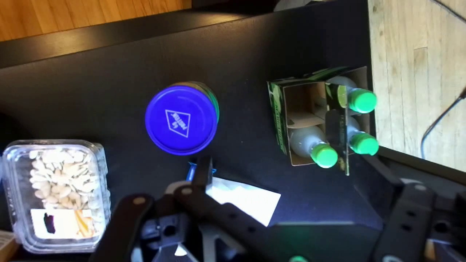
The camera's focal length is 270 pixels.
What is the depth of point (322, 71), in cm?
42.9
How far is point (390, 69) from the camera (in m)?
1.277
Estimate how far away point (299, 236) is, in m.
0.086
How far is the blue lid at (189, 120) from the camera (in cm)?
33.1
